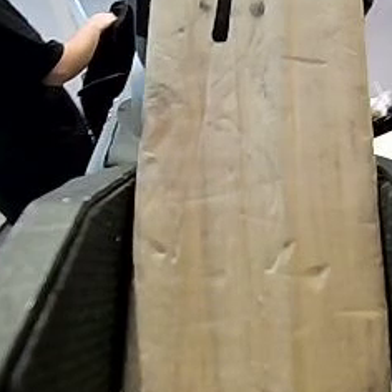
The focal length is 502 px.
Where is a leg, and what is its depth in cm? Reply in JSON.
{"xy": [266, 140], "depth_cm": 7.8}
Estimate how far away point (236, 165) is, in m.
0.077
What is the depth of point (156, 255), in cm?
7.4
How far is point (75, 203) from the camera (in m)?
0.069
